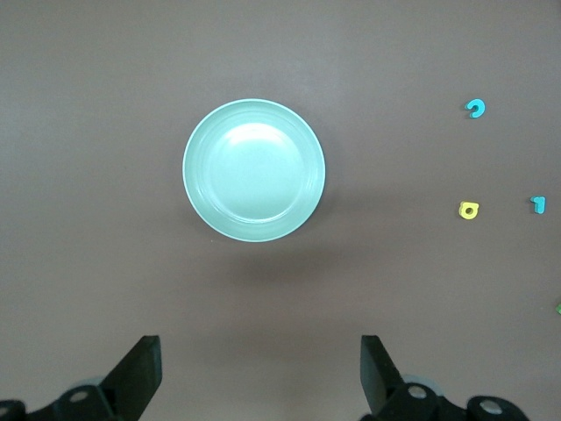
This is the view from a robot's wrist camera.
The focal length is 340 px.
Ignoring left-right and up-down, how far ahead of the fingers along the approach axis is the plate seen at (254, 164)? 33.4 centimetres
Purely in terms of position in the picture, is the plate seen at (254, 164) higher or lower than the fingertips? higher
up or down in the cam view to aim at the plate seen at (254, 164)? up
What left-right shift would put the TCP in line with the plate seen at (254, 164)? left 3.1 centimetres
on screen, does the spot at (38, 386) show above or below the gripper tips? below
